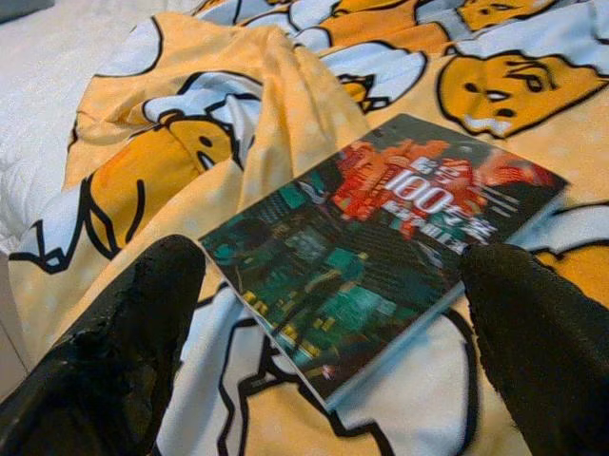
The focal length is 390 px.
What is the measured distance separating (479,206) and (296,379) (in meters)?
0.151

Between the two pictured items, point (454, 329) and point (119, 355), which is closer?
point (119, 355)

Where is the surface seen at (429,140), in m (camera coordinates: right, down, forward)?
(0.094, -0.065, 0.292)

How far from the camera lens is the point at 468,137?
284 mm

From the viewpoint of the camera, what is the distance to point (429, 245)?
0.744ft

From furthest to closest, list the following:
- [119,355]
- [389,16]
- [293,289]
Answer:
[389,16] > [293,289] > [119,355]

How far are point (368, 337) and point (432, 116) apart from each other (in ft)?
0.728

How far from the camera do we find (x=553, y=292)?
0.070 metres

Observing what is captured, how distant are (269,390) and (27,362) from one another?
0.197 metres

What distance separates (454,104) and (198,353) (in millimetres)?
288

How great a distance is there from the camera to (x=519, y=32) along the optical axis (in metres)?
0.388

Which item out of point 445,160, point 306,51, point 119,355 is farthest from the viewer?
point 306,51

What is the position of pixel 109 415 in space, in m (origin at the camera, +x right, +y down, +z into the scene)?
(-0.031, 0.030, 0.061)

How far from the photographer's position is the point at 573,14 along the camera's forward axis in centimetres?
38.7

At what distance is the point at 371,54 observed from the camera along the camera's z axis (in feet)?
1.396

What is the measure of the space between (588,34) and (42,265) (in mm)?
509

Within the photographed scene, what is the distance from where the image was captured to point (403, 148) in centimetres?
29.2

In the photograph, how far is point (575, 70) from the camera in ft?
1.081

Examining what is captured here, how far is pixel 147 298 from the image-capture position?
72 mm

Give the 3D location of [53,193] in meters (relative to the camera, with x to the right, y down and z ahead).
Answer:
(-0.281, -0.036, 0.432)

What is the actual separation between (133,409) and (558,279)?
8.1 cm

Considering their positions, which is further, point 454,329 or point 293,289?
point 293,289
